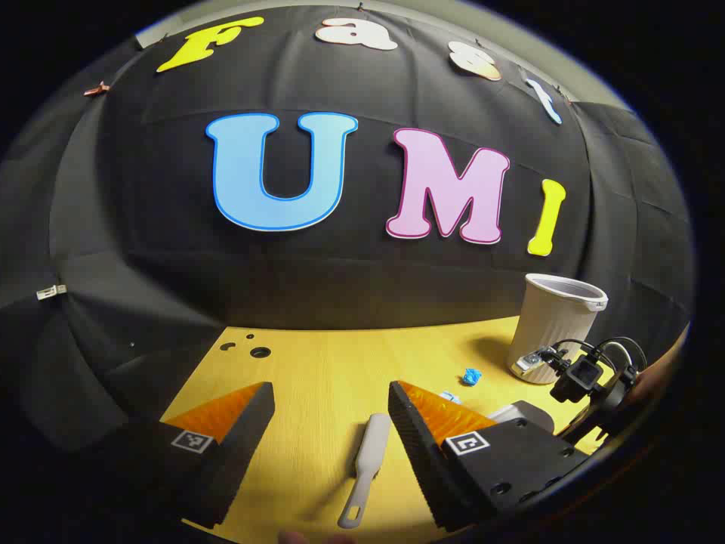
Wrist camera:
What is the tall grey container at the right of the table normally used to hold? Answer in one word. Trash
Depth-wise, which is further back, point [361, 349] or the yellow desktop at [318, 370]? Point [361, 349]
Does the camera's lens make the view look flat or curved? Curved, like a fisheye
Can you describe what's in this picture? A two-fingered gripper with orange pads reaches over a yellow wooden table with a grey brush-like tool and a bin on it, in front of a black cloth backdrop with colourful letters.
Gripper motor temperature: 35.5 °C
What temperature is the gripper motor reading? The gripper motor is reading 35.5 °C.
